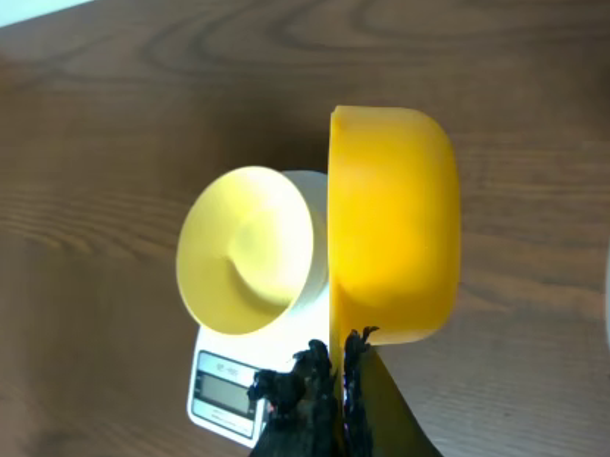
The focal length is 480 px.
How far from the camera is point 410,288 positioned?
0.10 metres

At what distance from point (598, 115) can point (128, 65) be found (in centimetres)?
52.2

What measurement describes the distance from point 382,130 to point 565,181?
0.26 m

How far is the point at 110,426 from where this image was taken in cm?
48.1

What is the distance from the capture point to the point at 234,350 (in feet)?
1.29

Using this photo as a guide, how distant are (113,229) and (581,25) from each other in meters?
0.48

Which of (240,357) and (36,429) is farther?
(36,429)

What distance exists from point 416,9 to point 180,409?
1.347 ft

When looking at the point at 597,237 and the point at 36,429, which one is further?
the point at 36,429

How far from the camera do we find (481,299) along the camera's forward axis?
12.78 inches

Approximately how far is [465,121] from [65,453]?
1.667 ft

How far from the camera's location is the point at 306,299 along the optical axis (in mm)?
318

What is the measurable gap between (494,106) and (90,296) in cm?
45.4

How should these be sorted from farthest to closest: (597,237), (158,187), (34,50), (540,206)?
(34,50)
(158,187)
(540,206)
(597,237)

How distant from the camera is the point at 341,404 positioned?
76 mm

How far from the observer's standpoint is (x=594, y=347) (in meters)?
0.28

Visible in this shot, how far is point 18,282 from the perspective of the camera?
0.61 m

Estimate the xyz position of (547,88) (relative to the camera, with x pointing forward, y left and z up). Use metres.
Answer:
(0.330, -0.174, 0.100)

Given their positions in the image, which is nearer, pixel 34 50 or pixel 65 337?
pixel 65 337

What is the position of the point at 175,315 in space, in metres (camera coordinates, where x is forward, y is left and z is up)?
(0.466, 0.124, -0.083)

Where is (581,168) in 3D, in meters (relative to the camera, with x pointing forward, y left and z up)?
(0.308, -0.185, 0.040)

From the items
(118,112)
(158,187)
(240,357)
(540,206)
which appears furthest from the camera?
(118,112)

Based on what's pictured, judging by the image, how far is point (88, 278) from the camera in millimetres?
545
